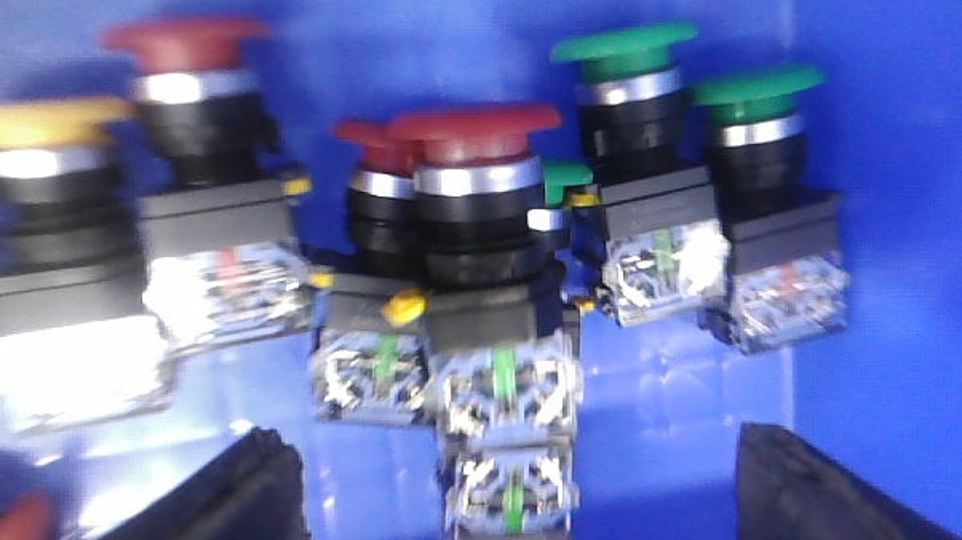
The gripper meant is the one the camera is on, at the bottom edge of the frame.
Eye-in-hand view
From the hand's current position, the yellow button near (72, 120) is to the left.
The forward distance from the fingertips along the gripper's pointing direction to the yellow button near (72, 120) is 7.7 cm.
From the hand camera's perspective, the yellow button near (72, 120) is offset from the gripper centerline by 4.9 cm up.
